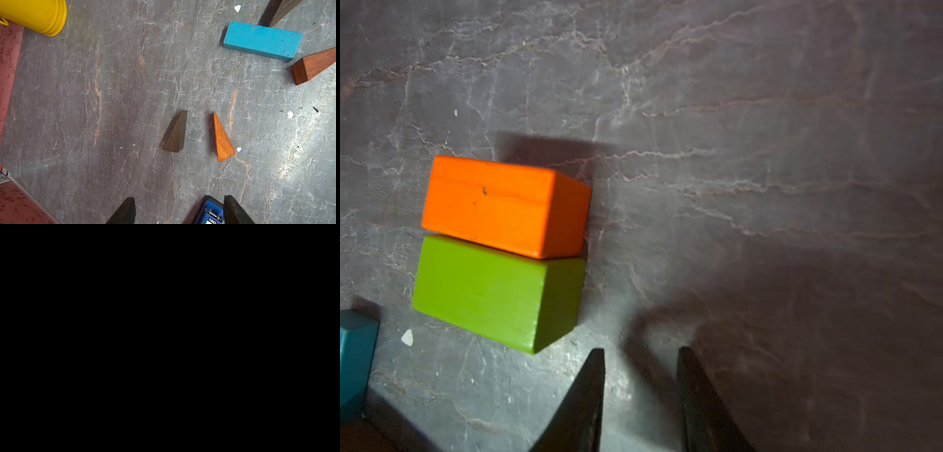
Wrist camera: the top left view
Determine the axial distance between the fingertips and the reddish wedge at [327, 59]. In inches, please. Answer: Along the gripper's pointing direction, the reddish wedge at [327, 59] lies ahead of the fingertips by 4 in.
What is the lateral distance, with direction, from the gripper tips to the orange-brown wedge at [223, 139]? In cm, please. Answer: To line the gripper up with the orange-brown wedge at [223, 139], it needs to move 6 cm right.
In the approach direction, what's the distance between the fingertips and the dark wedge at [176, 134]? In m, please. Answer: Only counting the approach direction, the dark wedge at [176, 134] is forward of the fingertip plane by 0.13 m.
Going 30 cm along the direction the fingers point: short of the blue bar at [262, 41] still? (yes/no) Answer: No.
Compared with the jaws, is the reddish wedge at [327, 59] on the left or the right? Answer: Relative to the gripper, the reddish wedge at [327, 59] is on the right.
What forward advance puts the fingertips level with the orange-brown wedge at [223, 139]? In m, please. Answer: Moving straight along its axis, the tool tip reaches the level of the orange-brown wedge at [223, 139] after 0.10 m.
